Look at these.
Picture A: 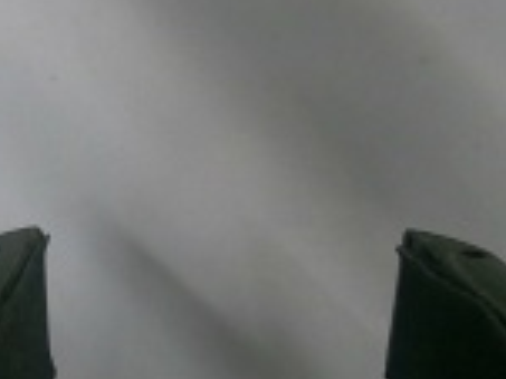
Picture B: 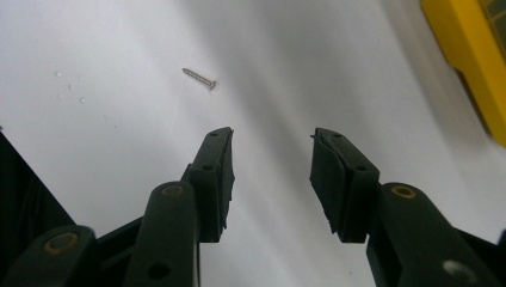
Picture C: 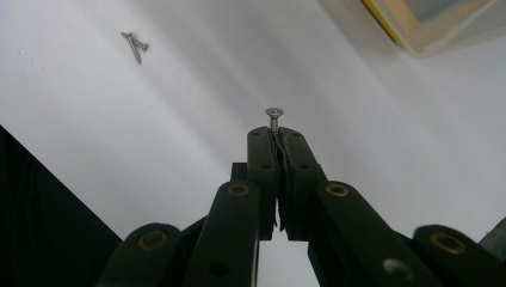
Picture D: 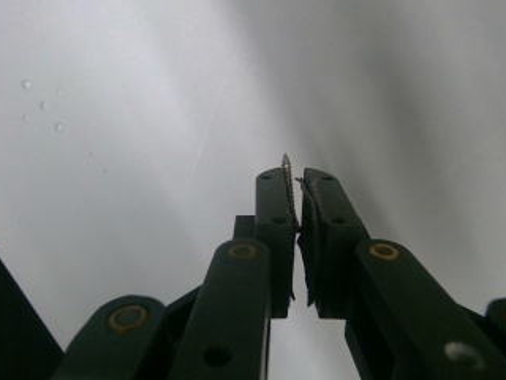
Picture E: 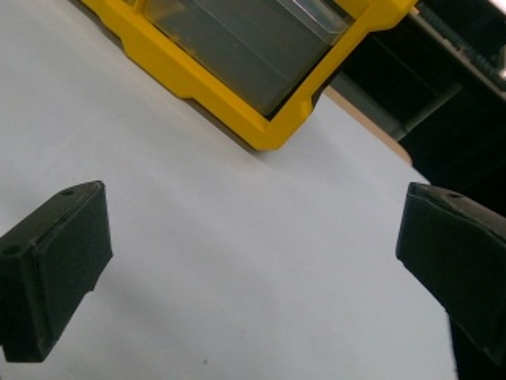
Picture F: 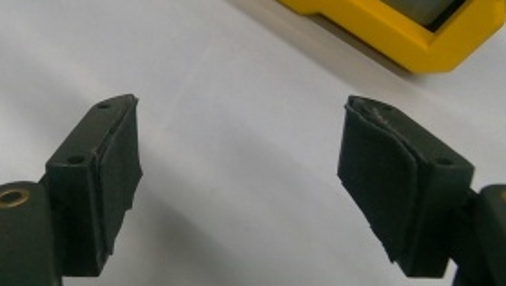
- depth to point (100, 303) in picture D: 0.169 m
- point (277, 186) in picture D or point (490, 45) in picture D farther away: point (490, 45) in picture D
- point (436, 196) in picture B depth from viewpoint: 0.204 m
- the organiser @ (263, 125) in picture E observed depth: 0.236 m
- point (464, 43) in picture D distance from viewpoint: 0.148 m
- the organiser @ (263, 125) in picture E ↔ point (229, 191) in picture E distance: 0.052 m
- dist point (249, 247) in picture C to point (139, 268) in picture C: 0.022 m
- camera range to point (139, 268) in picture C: 0.051 m
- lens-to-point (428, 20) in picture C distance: 0.190 m
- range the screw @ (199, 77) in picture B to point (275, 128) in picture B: 0.064 m
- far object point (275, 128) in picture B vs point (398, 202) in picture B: point (275, 128) in picture B
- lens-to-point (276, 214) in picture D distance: 0.085 m
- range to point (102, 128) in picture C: 0.220 m
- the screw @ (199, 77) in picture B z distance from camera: 0.180 m
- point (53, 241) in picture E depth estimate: 0.065 m
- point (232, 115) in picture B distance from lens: 0.185 m
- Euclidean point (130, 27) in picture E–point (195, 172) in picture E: 0.109 m
